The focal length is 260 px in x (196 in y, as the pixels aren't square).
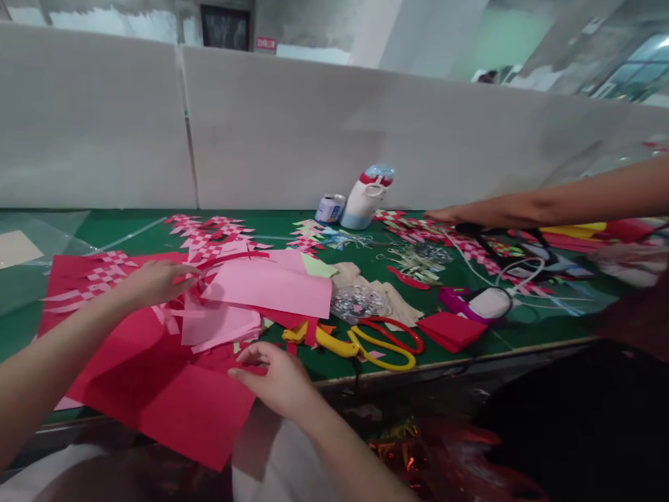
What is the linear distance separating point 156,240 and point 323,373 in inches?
18.29

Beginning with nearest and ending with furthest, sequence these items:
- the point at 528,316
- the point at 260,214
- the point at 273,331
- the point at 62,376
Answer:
the point at 62,376 → the point at 273,331 → the point at 528,316 → the point at 260,214

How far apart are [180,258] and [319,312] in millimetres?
304

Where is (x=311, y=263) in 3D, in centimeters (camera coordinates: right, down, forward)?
(-5.0, 3.5, 53.7)

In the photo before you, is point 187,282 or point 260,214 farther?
point 260,214

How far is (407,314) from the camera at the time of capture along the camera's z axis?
48.2cm

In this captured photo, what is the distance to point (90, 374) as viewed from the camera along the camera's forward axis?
23.2cm

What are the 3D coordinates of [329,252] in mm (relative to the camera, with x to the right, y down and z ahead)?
(-15, 3, 604)

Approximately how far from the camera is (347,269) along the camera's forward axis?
0.558m

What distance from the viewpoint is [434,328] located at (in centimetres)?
44.9

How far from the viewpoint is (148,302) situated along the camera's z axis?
0.259 m

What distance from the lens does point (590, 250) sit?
92.5 cm

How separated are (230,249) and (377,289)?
31.5 centimetres

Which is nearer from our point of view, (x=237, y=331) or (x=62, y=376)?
(x=62, y=376)

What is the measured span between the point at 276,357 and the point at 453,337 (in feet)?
0.928

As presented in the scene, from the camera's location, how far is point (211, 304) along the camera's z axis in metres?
0.382

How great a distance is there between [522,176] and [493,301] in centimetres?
66.2

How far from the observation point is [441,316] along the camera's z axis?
0.498 metres

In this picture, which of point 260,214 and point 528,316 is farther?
point 260,214

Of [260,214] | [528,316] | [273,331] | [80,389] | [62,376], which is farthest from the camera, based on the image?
[260,214]

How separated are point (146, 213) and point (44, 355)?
0.548m

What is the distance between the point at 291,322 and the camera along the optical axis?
379 millimetres

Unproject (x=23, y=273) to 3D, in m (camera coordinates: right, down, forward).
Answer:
(-0.534, 0.048, 0.328)
